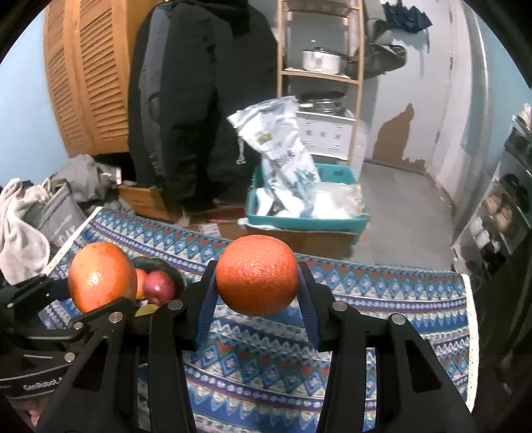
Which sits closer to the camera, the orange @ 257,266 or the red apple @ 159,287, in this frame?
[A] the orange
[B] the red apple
[A]
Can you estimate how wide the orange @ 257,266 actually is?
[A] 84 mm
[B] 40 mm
[B]
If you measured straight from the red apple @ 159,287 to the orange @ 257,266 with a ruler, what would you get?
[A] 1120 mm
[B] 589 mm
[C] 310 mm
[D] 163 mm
[C]
